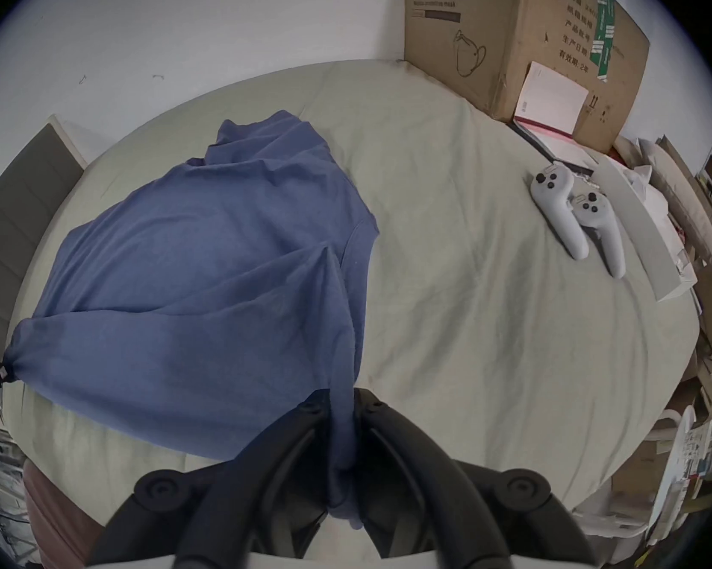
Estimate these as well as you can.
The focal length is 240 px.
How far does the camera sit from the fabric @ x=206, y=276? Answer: 192 mm
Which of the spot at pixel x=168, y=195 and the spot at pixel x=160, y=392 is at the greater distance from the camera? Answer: The spot at pixel x=168, y=195
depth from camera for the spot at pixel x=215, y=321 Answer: 170 mm
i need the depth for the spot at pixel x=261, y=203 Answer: 232 mm
